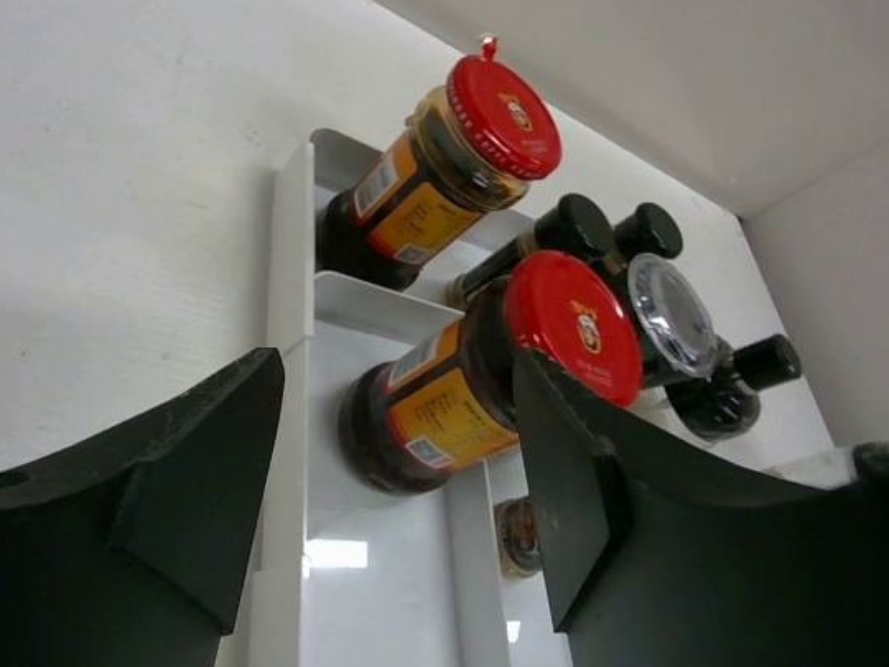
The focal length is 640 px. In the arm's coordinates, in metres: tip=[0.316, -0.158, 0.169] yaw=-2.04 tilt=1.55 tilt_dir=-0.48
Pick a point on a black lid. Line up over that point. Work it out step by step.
Black lid: at (769, 363)
Spot straight below the gripper: (164, 530)
Gap right in the image ≈ 0.233 m
Gap up in the image ≈ 0.090 m
Image right, in the arm's axes = (cos(yaw), sin(yaw)) = (cos(-2.04), sin(-2.04)) = (-0.452, -0.892)
Image up, in the arm's axes = (-sin(yaw), cos(yaw)) = (0.892, -0.452)
Move = gap right * image right + gap up * image up = 0.233 * (-0.452, -0.892) + 0.090 * (0.892, -0.452) = (-0.025, -0.249) m
New position = tip + move = (0.316, -0.158) + (-0.025, -0.249) = (0.291, -0.407) m
Length of the move = sqrt((-0.025)^2 + (-0.249)^2) = 0.250 m
Lined up to begin with (within 0.02 m)? 0.250 >= 0.02, so no
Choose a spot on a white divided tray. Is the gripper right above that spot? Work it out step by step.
White divided tray: at (374, 585)
Spot straight below the gripper: (164, 530)
Gap right in the image ≈ 0.096 m
Gap up in the image ≈ -0.006 m
Image right, in the arm's axes = (cos(yaw), sin(yaw)) = (cos(-2.04), sin(-2.04)) = (-0.452, -0.892)
Image up, in the arm's axes = (-sin(yaw), cos(yaw)) = (0.892, -0.452)
Move = gap right * image right + gap up * image up = 0.096 * (-0.452, -0.892) + (-0.006) * (0.892, -0.452) = (-0.049, -0.083) m
New position = tip + move = (0.316, -0.158) + (-0.049, -0.083) = (0.267, -0.241) m
Length of the move = sqrt((-0.049)^2 + (-0.083)^2) = 0.096 m
Lined up (within 0.02 m)? 0.096 >= 0.02, so no
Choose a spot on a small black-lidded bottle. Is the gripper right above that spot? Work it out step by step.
Small black-lidded bottle: at (577, 228)
Spot straight below the gripper: (164, 530)
Gap right in the image ≈ 0.143 m
Gap up in the image ≈ 0.156 m
Image right, in the arm's axes = (cos(yaw), sin(yaw)) = (cos(-2.04), sin(-2.04)) = (-0.452, -0.892)
Image up, in the arm's axes = (-sin(yaw), cos(yaw)) = (0.892, -0.452)
Move = gap right * image right + gap up * image up = 0.143 * (-0.452, -0.892) + 0.156 * (0.892, -0.452) = (0.075, -0.198) m
New position = tip + move = (0.316, -0.158) + (0.075, -0.198) = (0.391, -0.356) m
Length of the move = sqrt(0.075^2 + (-0.198)^2) = 0.212 m
Lined up (within 0.02 m)? 0.212 >= 0.02, so no
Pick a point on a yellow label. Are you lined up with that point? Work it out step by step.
Yellow label: at (440, 422)
Spot straight below the gripper: (164, 530)
Gap right in the image ≈ 0.078 m
Gap up in the image ≈ 0.039 m
Image right, in the arm's axes = (cos(yaw), sin(yaw)) = (cos(-2.04), sin(-2.04)) = (-0.452, -0.892)
Image up, in the arm's axes = (-sin(yaw), cos(yaw)) = (0.892, -0.452)
Move = gap right * image right + gap up * image up = 0.078 * (-0.452, -0.892) + 0.039 * (0.892, -0.452) = (0.000, -0.087) m
New position = tip + move = (0.316, -0.158) + (0.000, -0.087) = (0.316, -0.245) m
Length of the move = sqrt(0.000^2 + (-0.087)^2) = 0.087 m
Lined up (within 0.02 m)? 0.087 >= 0.02, so no
